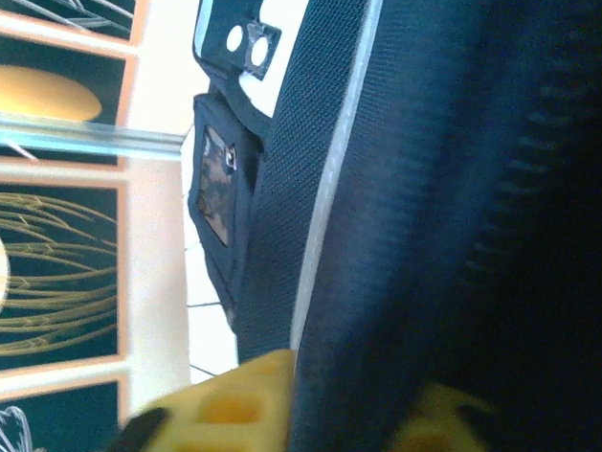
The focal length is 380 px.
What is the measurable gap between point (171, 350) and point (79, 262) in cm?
22.6

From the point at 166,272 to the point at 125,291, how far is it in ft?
0.253

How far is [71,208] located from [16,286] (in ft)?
0.504

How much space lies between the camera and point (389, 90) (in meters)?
0.068

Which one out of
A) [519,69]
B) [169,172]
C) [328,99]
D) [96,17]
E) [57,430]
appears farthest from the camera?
[169,172]

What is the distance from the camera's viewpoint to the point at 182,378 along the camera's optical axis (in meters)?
0.686

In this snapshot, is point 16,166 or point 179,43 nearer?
point 179,43

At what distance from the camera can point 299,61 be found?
0.145m

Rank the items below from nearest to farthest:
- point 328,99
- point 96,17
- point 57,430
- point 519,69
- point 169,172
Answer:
point 519,69 < point 328,99 < point 96,17 < point 57,430 < point 169,172

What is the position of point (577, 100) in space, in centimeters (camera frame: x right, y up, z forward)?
(4.3, 1.9, 5.8)

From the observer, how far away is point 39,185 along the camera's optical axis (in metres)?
0.655

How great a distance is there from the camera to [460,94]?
0.197ft

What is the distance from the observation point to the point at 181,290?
0.723 m

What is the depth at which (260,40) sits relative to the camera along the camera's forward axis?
196mm

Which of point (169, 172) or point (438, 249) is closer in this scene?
point (438, 249)

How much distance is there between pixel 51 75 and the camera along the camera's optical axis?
1.753 ft

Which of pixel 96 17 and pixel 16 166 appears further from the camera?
pixel 16 166

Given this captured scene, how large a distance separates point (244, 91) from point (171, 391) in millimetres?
631

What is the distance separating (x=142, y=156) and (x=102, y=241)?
0.597ft

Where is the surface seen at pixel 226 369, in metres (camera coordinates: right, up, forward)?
(-0.097, -0.186, 0.489)

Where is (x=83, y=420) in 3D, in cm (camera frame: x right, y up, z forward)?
(-35.8, -32.0, 61.4)

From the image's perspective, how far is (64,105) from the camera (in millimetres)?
611

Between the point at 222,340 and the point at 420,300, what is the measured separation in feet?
1.573
